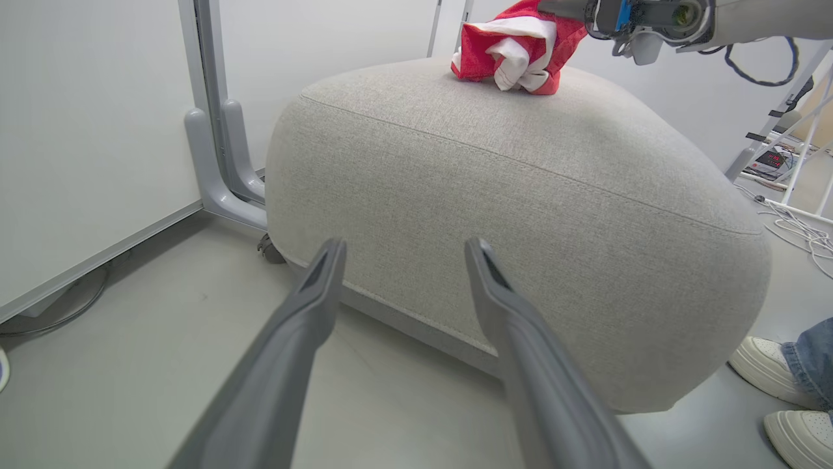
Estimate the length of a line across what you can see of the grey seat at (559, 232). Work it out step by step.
Actual span: about 52.2 cm
Endpoints: (288, 104), (752, 324)
Span in pixels = sqrt((752 - 288)^2 + (324 - 104)^2) = 514 px
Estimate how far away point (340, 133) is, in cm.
33.9
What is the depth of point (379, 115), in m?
0.334
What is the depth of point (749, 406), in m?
0.492
